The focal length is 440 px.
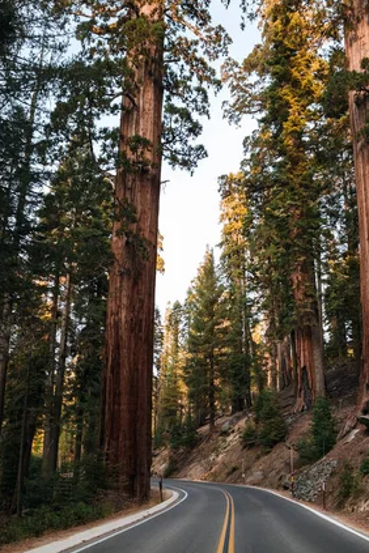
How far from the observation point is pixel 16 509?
680 inches

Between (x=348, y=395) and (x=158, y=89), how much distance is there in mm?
20303

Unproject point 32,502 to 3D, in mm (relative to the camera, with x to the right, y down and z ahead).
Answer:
(-5796, 8658, 16718)

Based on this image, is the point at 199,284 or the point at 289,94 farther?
the point at 199,284

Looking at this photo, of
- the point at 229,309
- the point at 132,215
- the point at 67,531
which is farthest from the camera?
the point at 229,309

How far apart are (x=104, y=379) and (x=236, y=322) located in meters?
29.8

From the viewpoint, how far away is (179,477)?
42.3 m

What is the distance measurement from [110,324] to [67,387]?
1094cm

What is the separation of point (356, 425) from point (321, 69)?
2061 cm

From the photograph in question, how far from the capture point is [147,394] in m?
15.6

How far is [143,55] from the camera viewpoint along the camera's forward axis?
15.9 m

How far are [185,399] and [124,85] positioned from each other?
56950 mm

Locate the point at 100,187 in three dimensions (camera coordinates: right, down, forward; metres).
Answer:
(-2.11, -2.23, 11.35)

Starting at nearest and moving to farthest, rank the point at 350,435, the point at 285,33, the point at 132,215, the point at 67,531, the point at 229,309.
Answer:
1. the point at 67,531
2. the point at 132,215
3. the point at 350,435
4. the point at 285,33
5. the point at 229,309

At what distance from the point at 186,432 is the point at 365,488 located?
35.7 metres

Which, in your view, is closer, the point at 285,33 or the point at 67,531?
the point at 67,531

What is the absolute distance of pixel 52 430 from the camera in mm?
21293

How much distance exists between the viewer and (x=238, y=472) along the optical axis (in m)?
31.9

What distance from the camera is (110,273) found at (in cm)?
1575

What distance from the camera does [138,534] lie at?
10.0 metres

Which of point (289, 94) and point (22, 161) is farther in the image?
point (289, 94)

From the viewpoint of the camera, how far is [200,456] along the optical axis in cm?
4157

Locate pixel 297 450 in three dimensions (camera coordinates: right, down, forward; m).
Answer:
(5.97, 9.19, 22.32)
